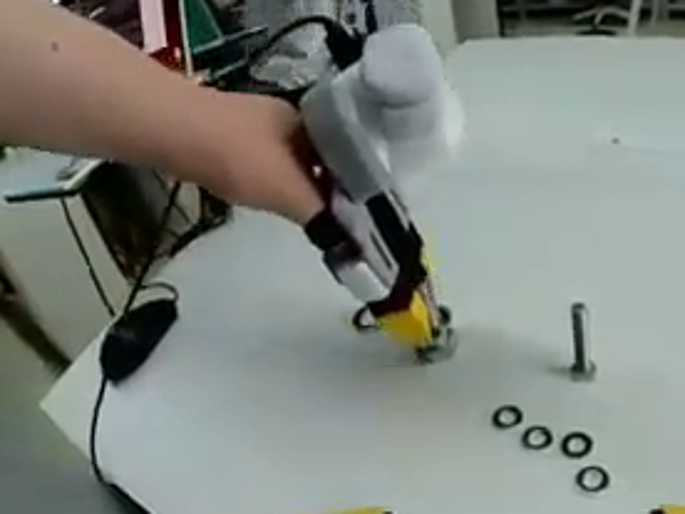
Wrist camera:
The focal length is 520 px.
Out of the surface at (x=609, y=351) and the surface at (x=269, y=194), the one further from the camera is the surface at (x=609, y=351).
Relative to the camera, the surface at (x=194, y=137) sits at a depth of 26 cm.
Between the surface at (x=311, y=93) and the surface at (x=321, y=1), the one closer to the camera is the surface at (x=311, y=93).
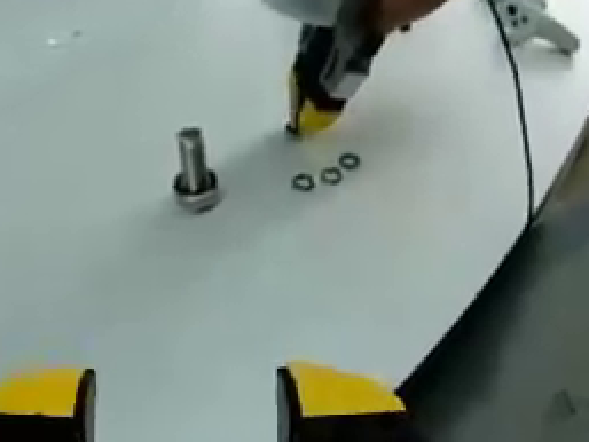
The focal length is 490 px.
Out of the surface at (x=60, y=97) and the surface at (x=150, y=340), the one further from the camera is the surface at (x=60, y=97).
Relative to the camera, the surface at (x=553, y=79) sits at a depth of 55 cm.
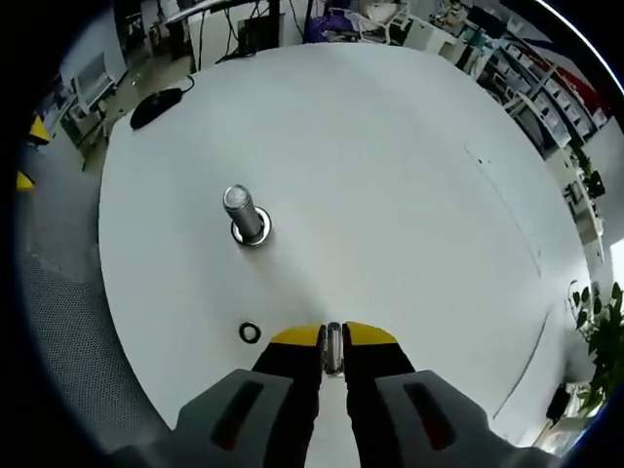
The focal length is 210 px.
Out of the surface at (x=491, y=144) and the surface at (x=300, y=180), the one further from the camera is the surface at (x=491, y=144).
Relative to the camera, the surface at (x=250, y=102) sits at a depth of 25 cm.
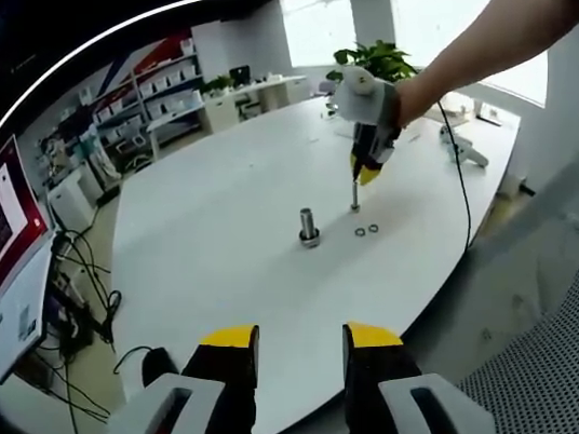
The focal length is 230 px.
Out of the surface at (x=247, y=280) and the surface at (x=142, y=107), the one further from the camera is the surface at (x=142, y=107).
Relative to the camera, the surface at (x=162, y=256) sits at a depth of 44 cm.
